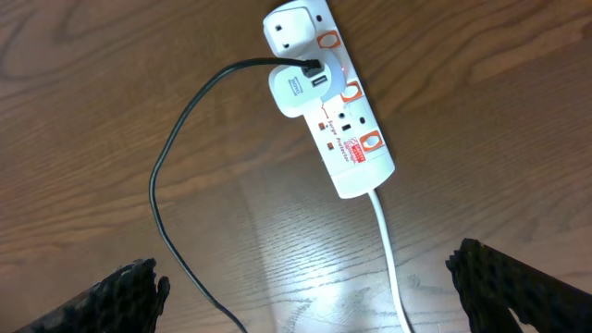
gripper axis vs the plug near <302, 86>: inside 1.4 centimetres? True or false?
False
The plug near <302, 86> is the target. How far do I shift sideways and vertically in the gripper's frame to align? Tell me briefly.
Go 0.8 centimetres to the right and 2.3 centimetres up.
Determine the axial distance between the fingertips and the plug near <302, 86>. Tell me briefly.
Something like 20.7 centimetres.
